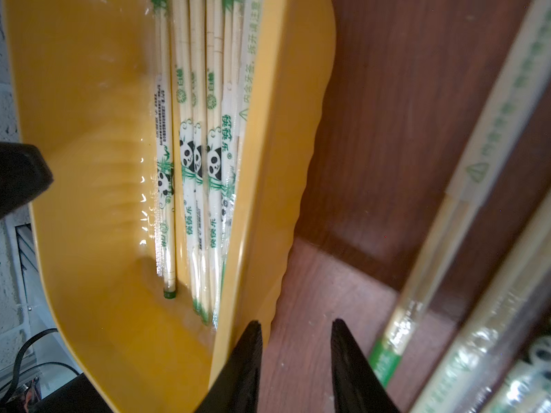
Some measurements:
Depth-wise, along the approach, the shallow yellow tray located at x=80, y=52 lies in front of the fingers by 0.099 m.
According to the wrist camera, the shallow yellow tray located at x=80, y=52 sits relative to the claw's center line at 0.102 m up.
Seen from the wrist camera, the shallow yellow tray located at x=80, y=52 is offset from the fingertips by 0.135 m to the left.
